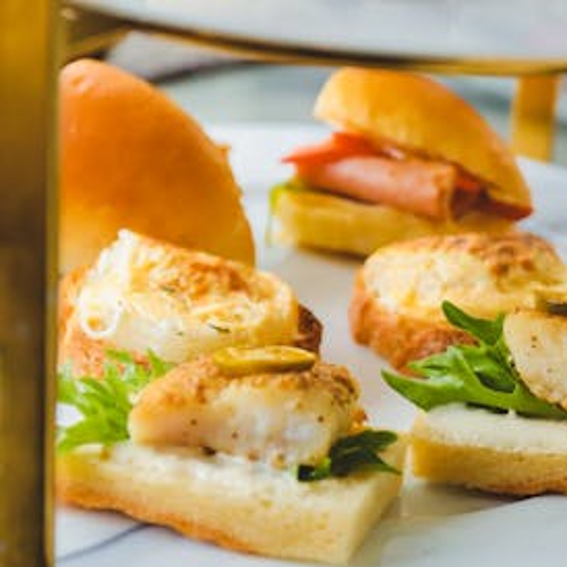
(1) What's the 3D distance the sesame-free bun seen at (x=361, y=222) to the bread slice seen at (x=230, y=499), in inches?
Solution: 7.2 in
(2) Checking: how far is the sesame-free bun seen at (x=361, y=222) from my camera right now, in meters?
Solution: 0.667 m
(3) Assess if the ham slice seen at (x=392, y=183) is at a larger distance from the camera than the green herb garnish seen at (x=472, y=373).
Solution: yes
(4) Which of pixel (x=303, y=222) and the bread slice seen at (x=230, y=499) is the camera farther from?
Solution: pixel (x=303, y=222)
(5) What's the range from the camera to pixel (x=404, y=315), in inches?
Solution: 23.1 in
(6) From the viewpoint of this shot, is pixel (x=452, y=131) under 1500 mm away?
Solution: yes
